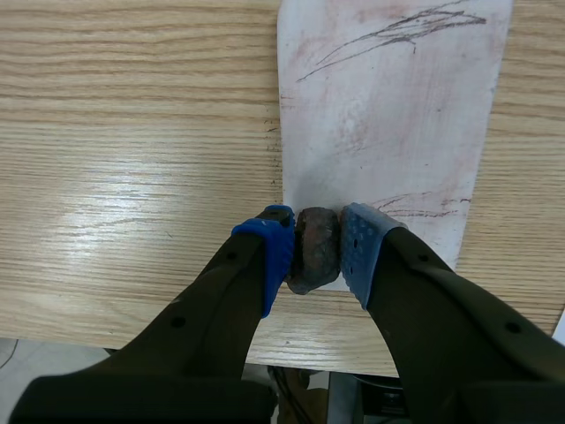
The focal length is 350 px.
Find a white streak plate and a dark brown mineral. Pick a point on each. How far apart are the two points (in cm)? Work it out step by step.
White streak plate: at (388, 116), depth ≈ 9.7 cm
Dark brown mineral: at (315, 258), depth ≈ 12.8 cm
Difference across the image ≈ 4.7 cm
Depth difference = 12.8 - 9.7 = 3.1 cm
Total distance = √(difference across the image² + depth difference²) = √(4.7² + 3.1²) = 5.6 cm
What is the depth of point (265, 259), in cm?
11.2
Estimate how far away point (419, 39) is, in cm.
8.7
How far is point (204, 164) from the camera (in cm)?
12.6
